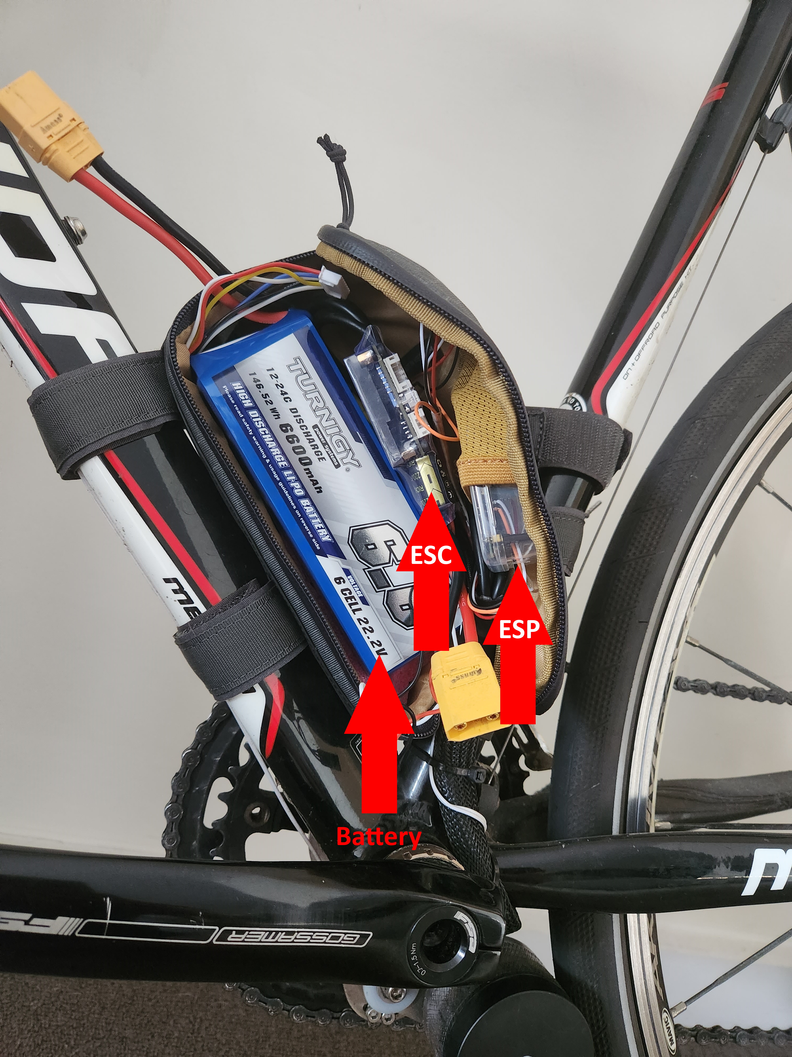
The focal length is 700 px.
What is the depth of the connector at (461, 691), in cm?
23.8
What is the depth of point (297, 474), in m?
0.277
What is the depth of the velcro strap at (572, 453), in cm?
33.8
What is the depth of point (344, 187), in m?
0.277
